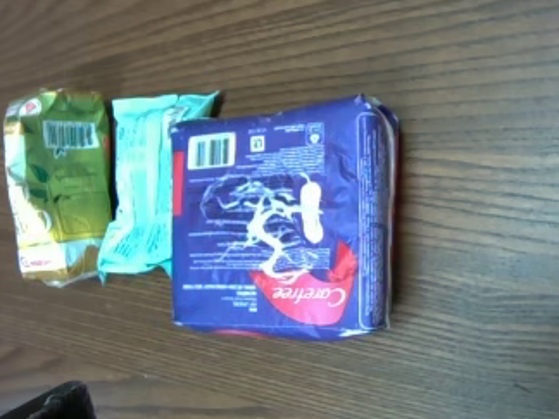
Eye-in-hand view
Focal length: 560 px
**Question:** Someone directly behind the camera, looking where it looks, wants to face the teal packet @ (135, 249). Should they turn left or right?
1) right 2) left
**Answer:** 2

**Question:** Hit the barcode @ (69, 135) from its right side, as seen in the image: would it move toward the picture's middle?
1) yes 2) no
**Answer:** 2

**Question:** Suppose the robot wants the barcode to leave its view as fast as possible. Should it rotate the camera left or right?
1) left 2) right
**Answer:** 2

